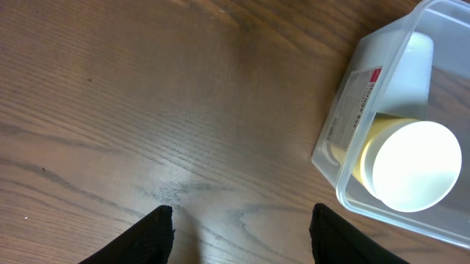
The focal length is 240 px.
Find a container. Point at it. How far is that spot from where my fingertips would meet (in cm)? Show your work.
Where the fingertips would meet: at (234, 216), depth ≈ 9.5 cm
Container: at (438, 19), depth ≈ 19.9 cm
Forward = object depth - fingertip depth = 19.9 - 9.5 = 10.4 cm
Right of the fingertips ≈ 17.0 cm
Down from the fingertips ≈ -12.9 cm
Total distance = √(forward² + right² + down²) = √(10.4² + 17.0² + (-12.9)²) = 23.7 cm
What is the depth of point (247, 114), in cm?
28.4
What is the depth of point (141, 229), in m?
0.072
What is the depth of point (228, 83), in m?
0.276
